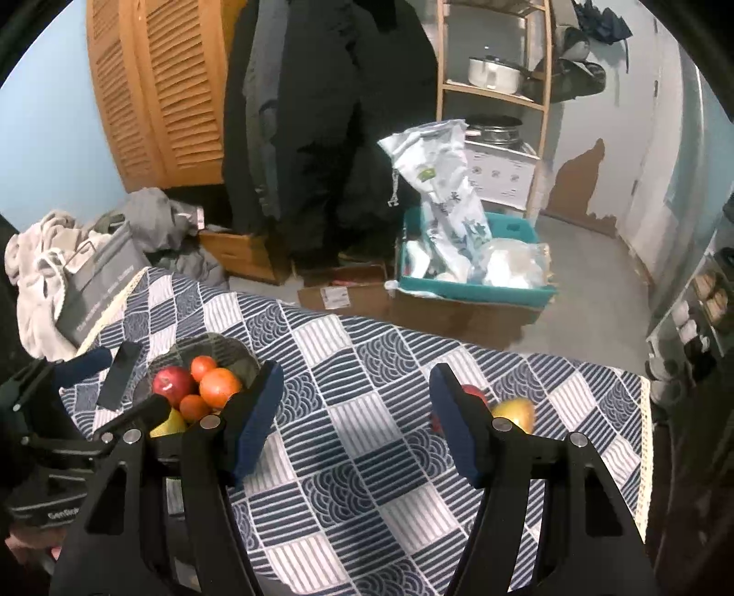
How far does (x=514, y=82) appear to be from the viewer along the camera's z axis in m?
0.501

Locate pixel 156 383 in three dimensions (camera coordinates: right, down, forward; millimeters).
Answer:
(-299, 131, 335)

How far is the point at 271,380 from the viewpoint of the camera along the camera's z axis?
0.102 meters

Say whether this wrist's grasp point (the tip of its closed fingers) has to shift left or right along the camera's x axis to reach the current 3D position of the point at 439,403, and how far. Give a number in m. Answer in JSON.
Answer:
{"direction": "right", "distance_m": 0.031}

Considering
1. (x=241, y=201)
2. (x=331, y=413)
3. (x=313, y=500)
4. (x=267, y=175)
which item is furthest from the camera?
(x=241, y=201)

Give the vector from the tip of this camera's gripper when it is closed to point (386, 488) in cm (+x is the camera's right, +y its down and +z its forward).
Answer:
(3.7, 19.8, 15.7)

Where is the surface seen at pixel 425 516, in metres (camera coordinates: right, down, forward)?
(0.085, 0.266, 0.256)

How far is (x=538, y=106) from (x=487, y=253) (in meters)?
0.438

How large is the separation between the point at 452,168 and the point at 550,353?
27.12 inches

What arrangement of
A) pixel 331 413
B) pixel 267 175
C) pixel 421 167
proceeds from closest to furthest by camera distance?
pixel 331 413 → pixel 421 167 → pixel 267 175

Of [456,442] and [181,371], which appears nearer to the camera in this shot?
[456,442]

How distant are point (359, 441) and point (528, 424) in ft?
0.700

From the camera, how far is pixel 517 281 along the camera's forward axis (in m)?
0.535

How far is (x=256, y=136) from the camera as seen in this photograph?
53.2 cm

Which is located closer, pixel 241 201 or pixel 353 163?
pixel 353 163

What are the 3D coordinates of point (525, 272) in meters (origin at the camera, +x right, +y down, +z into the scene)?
(0.369, -0.051, 0.532)

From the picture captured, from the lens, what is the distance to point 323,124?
1.594ft

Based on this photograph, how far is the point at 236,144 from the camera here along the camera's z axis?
0.572 meters

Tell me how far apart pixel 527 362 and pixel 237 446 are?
420 mm

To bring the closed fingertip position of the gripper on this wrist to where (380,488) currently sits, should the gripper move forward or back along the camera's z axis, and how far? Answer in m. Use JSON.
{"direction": "forward", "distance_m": 0.157}

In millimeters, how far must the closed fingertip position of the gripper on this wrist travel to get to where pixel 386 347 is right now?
289

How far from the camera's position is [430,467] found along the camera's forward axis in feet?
0.994

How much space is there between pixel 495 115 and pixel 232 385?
99.6 cm

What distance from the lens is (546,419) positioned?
1.040 feet

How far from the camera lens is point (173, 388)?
1.111 ft

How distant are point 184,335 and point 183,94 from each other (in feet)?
2.234

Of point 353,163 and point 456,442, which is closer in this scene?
point 456,442
